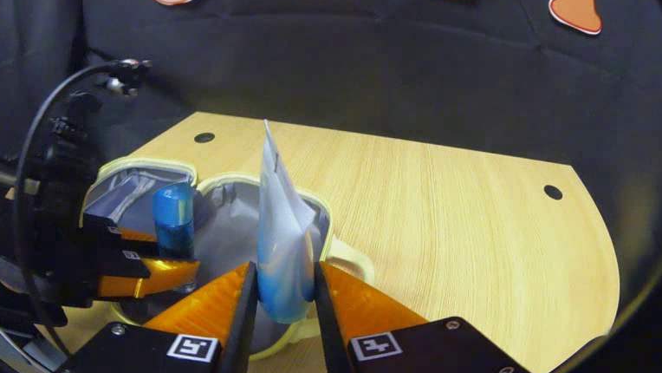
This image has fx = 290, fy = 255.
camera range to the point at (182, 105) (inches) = 25.8
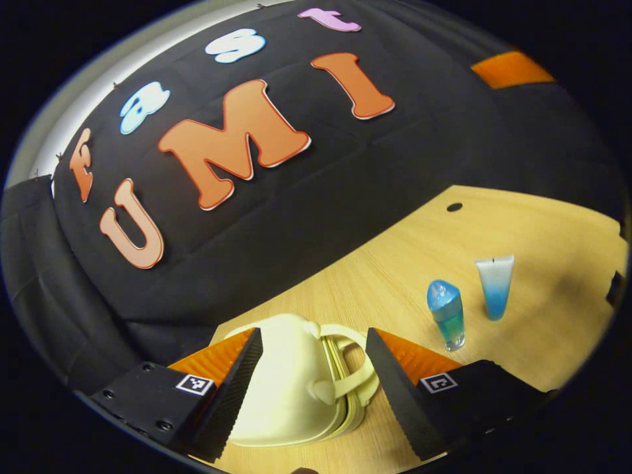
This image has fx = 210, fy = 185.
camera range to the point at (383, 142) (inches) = 21.4
